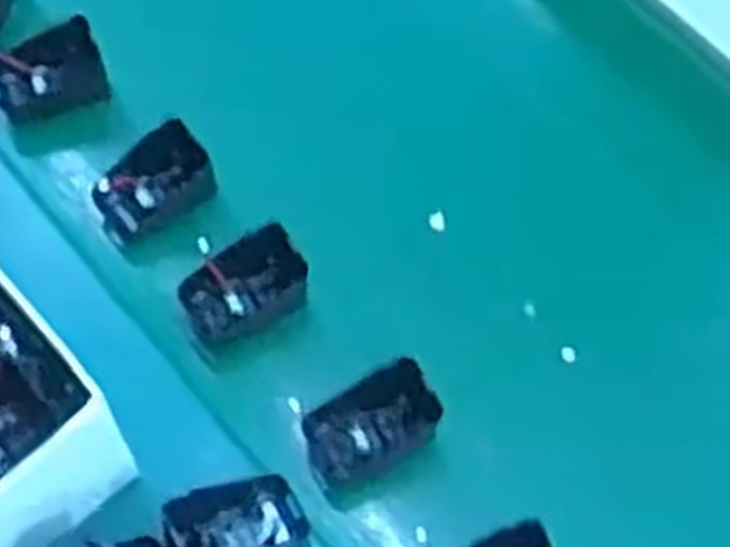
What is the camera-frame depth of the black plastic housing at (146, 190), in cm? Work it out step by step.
Edges: (100, 218), (207, 151)
True size across the line of sight ≈ 7.3 cm
Size in pixels = √((207 − 100)² + (218 − 151)²) = 126 px
Focal length ≈ 1280 px
Distance from the camera = focal length × true size ÷ size in pixels = 1280 × 7.3 ÷ 126 = 74.2 cm
